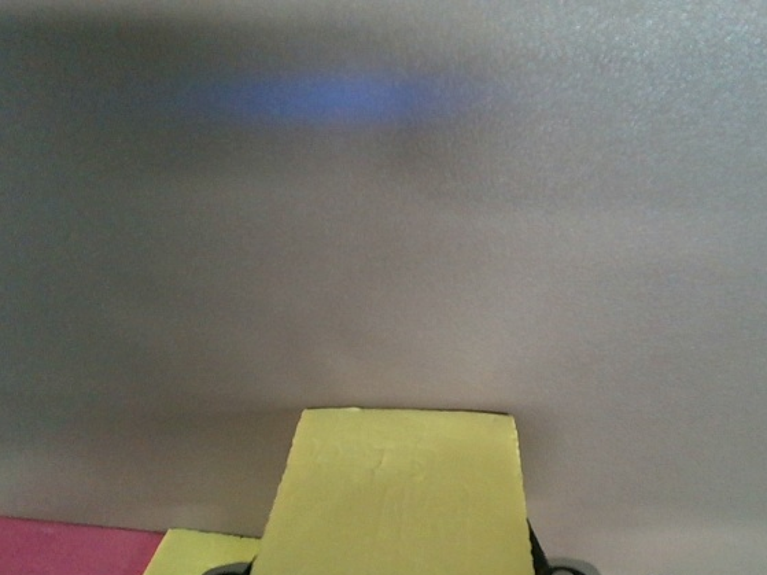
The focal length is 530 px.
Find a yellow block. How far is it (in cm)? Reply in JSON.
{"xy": [394, 552], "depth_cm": 11.0}
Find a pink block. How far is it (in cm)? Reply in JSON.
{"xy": [56, 563], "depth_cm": 16.5}
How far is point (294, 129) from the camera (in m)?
0.122
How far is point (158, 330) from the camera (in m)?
0.146
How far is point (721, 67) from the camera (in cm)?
11.6
